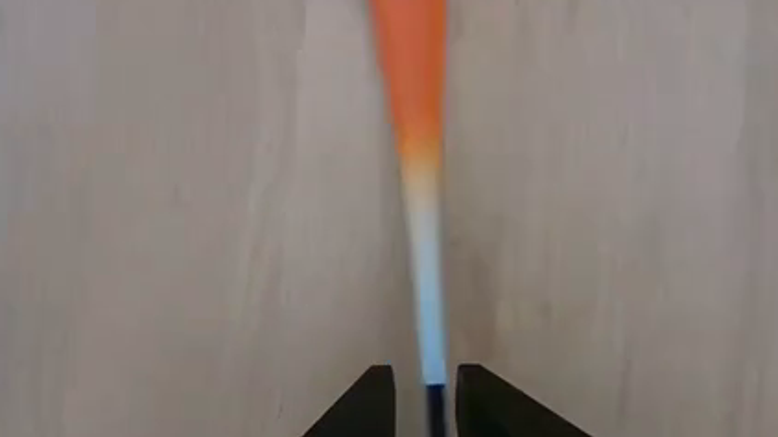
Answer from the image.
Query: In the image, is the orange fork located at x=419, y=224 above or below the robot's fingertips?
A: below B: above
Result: B
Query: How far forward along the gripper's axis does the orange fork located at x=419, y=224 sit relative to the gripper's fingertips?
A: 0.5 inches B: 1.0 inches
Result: B
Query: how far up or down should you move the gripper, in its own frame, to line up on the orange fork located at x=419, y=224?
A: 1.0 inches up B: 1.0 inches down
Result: A
